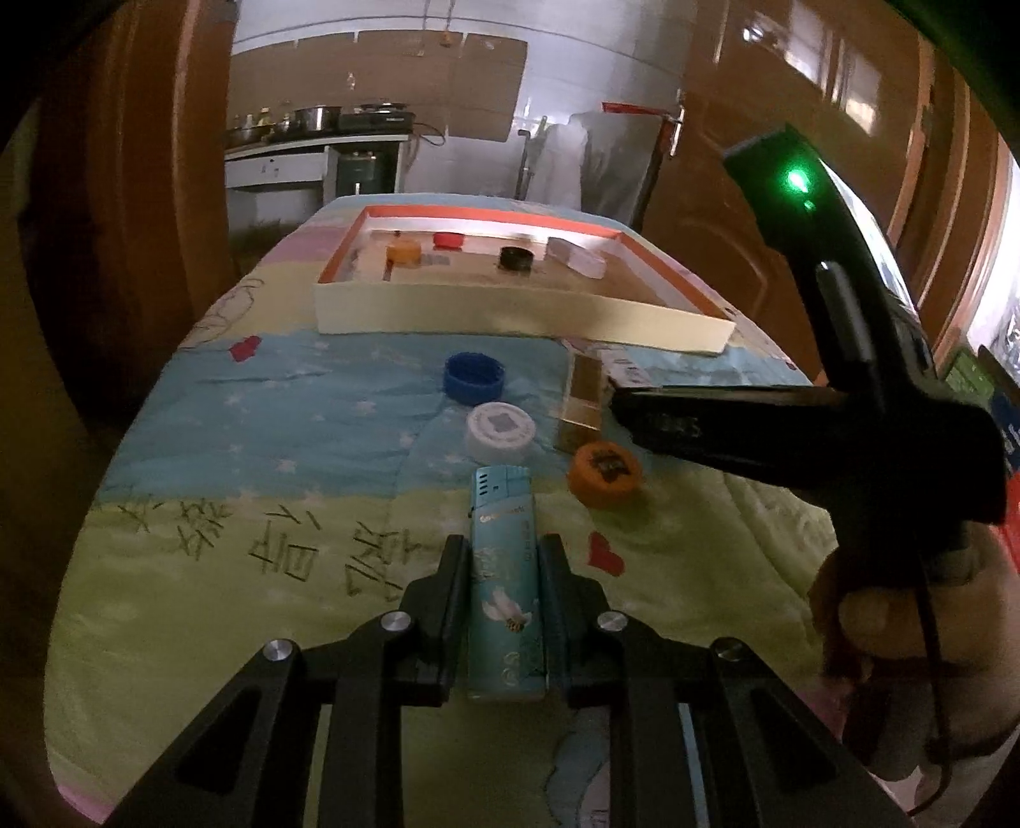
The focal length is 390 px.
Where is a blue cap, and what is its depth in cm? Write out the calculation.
Position in the image: (475, 379)
Endpoints: (443, 379), (505, 379)
Size in pixels = 505 - 443 = 62 px
Real size ≈ 3.1 cm
Depth = focal length * real size / size in pixels = 390 * 3.1 / 62 = 19.5 cm
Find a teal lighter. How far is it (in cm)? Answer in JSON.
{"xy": [507, 574], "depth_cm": 10.9}
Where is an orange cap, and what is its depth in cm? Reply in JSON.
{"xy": [604, 475], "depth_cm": 15.2}
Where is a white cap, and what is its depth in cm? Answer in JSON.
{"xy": [501, 434], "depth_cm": 15.9}
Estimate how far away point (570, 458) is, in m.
0.171
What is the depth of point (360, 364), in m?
0.192
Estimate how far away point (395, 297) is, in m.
0.202
